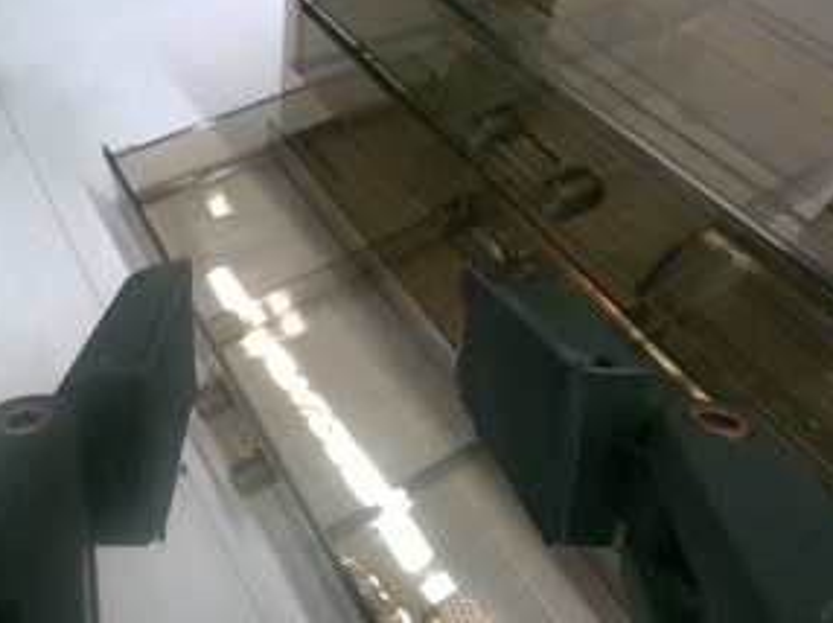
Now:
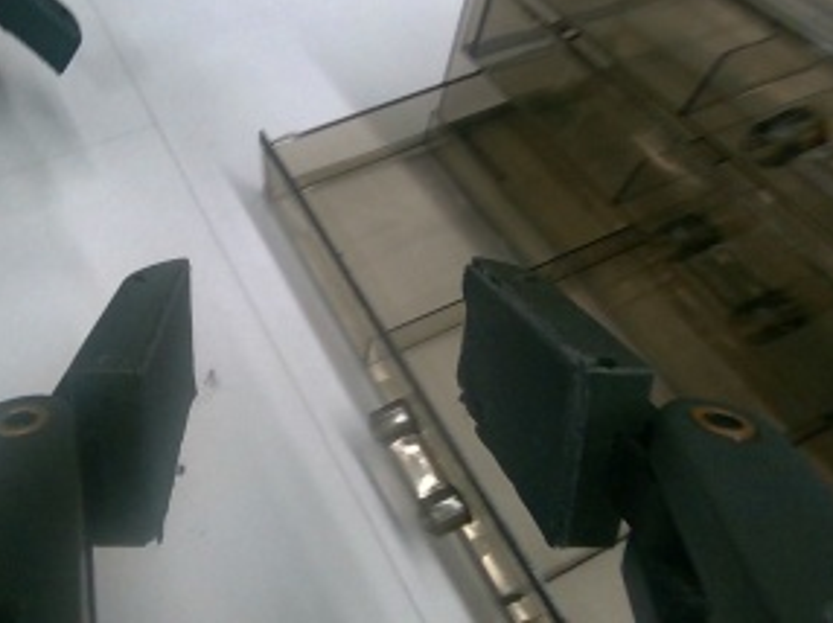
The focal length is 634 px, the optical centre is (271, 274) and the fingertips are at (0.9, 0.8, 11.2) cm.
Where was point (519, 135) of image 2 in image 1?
[358, 144]
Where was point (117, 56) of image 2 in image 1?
out of view
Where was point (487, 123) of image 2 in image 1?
[327, 134]
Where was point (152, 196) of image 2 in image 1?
[14, 210]
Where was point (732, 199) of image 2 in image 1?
[507, 196]
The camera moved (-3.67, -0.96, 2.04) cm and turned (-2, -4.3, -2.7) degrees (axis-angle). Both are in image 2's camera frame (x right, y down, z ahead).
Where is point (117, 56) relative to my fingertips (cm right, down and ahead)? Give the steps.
In image 1: out of view, so can't triangulate
Depth ~ 27.5 cm
Right of the camera = (x - centre x) * depth / focal length = (117 - 271) * 27.5 / 634 = -6.7 cm
Down from the camera = (y - centre y) * depth / focal length = (56 - 274) * 27.5 / 634 = -9.5 cm
Offset = (right, down, depth) - fingertips = (-6.7, -9.5, 27.5) - (0.9, 0.8, 11.2) = (-7.6, -10.3, 16.3) cm
Is that point where the fingertips would close? no
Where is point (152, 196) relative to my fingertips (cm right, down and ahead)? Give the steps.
In image 1: (14, 210)
Lens distortion: small
Corrected for the turn = (14, 210) rotated by (2, 4.3, 2.7) degrees = (71, 179)
Disparity in x = 71 - 152 = -81 px
Pixels from centre = 71 - 271 = -200 px
Depth = (focal length * move right - pixels from centre * move ahead) / disparity = (634 * (-3.67) - (-200) * 2.04) / (-81) = (-2326.78 - (-408)) / (-81) = -1918.78 / (-81) = 23.7 cm
Right of the camera = (x - centre x) * depth / focal length = (152 - 271) * 23.7 / 634 = -4.4 cm
Down from the camera = (y - centre y) * depth / focal length = (196 - 274) * 23.7 / 634 = -2.9 cm
Offset = (right, down, depth) - fingertips = (-4.4, -2.9, 23.7) - (0.9, 0.8, 11.2) = (-5.3, -3.7, 12.5) cm
Is that point where the fingertips would close? no
